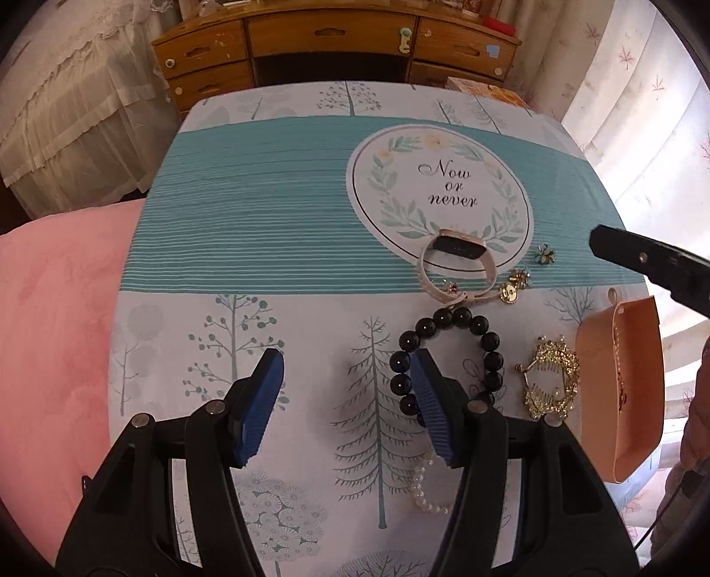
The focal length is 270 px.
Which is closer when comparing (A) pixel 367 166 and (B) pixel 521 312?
(B) pixel 521 312

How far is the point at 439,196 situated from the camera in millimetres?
243

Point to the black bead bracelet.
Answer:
(447, 350)

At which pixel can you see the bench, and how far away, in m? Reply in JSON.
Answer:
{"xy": [266, 213], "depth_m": 0.231}

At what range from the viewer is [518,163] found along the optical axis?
0.28 m

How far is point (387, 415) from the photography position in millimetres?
169

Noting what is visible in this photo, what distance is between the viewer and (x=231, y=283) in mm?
204

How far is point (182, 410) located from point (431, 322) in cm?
19.9

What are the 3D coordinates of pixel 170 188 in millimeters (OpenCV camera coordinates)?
(-196, -101, 245)

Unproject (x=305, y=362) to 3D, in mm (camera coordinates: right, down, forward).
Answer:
(-29, 58, 183)

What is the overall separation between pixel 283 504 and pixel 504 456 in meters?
0.17

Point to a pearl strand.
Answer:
[426,488]

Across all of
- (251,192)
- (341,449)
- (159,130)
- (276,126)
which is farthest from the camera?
(159,130)

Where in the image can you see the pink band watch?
[457,262]

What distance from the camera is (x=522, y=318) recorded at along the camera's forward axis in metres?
0.20

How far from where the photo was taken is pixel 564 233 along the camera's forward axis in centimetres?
23.5

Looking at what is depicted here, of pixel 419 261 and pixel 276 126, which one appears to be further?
pixel 276 126

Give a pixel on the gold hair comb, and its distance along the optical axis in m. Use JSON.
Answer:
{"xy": [550, 382], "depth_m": 0.174}

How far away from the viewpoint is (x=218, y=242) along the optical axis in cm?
21.9

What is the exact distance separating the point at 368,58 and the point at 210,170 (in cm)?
70.4

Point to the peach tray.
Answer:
[639,425]

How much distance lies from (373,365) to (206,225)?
0.623 feet

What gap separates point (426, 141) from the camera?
277 mm
